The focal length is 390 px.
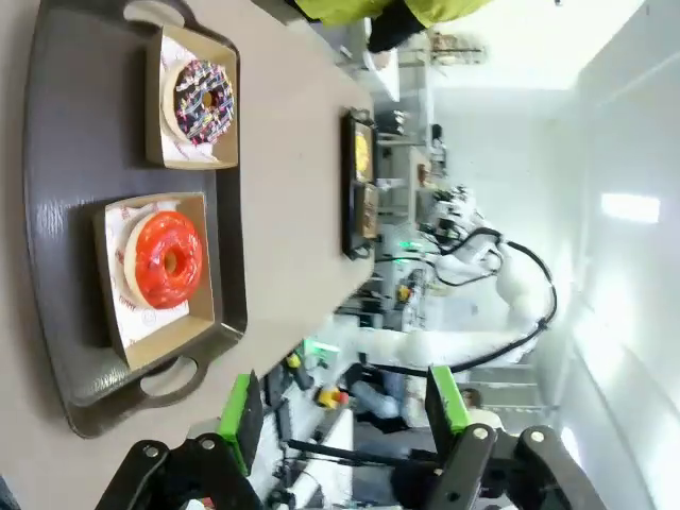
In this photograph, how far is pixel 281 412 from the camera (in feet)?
3.22

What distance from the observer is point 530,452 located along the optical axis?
8.7cm

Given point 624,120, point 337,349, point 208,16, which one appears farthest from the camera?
point 624,120

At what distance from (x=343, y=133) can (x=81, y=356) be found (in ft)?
2.59

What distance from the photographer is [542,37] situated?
3484mm

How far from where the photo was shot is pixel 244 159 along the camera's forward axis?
0.52 m

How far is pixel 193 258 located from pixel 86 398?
0.562ft

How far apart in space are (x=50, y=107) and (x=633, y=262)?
3.35 metres

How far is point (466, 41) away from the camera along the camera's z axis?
12.770 ft

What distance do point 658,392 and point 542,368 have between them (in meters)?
2.99

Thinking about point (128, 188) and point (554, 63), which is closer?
point (128, 188)

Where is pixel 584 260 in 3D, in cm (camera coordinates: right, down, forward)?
(256.3, 0.3, 345.3)

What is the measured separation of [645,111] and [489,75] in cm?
222.5

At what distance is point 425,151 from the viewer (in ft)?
11.36

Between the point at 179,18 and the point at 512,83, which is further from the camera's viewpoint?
the point at 512,83

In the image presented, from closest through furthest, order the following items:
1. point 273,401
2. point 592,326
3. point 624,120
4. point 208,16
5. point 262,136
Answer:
1. point 208,16
2. point 262,136
3. point 273,401
4. point 624,120
5. point 592,326

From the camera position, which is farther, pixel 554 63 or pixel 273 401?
pixel 554 63

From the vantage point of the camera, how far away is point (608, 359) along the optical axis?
2.70 m

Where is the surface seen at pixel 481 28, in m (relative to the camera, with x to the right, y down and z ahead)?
(1.687, -2.751, 3.757)

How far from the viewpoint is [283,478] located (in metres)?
0.95

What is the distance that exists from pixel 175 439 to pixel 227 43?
48.0 cm

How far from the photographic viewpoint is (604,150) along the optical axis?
9.529ft

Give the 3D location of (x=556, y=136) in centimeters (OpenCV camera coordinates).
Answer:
(258.3, -147.7, 391.7)
